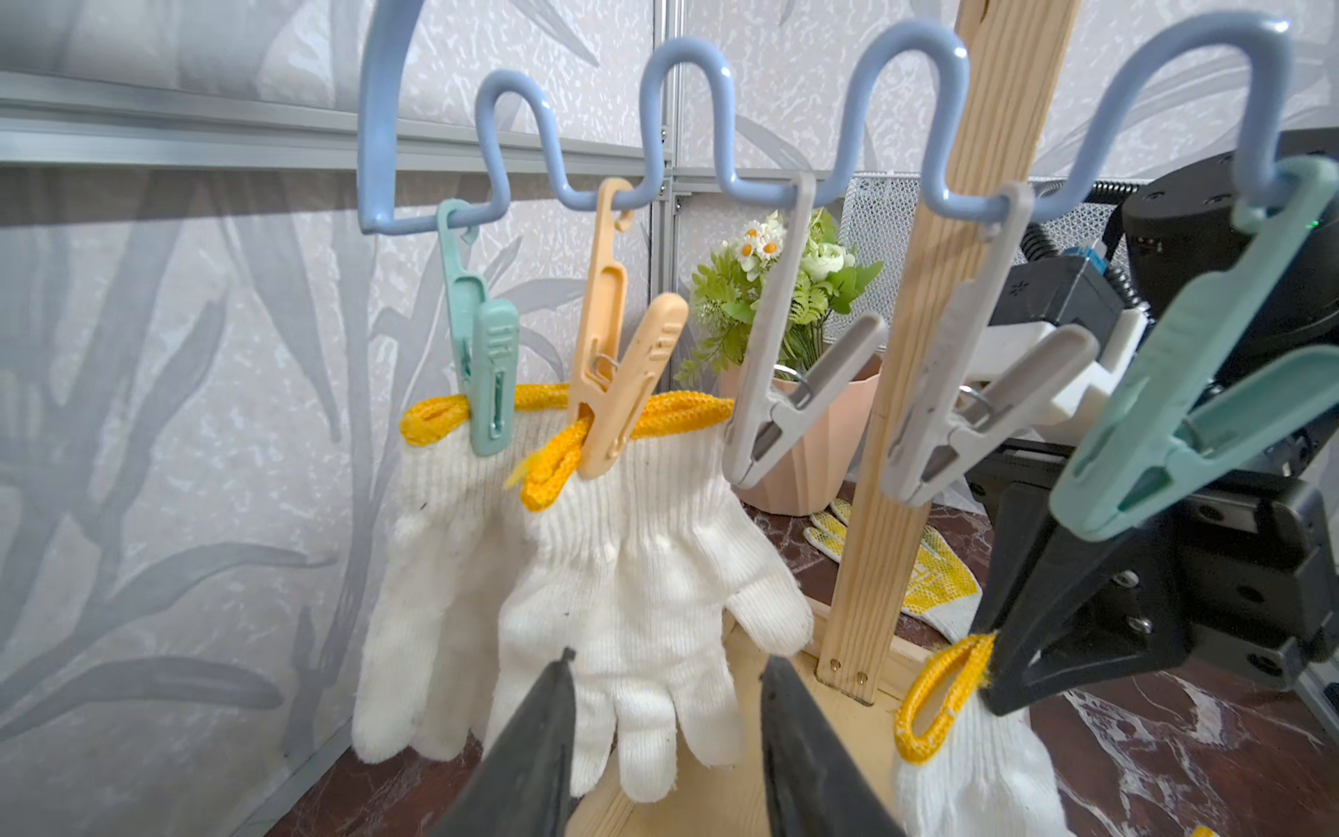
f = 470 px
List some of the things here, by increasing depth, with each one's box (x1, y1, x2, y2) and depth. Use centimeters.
orange clothespin: [568, 178, 688, 478]; 12.3 cm
wooden stand: [567, 0, 1078, 837]; 38.1 cm
potted plant: [676, 209, 883, 515]; 48.3 cm
yellow dotted glove: [803, 499, 981, 642]; 48.9 cm

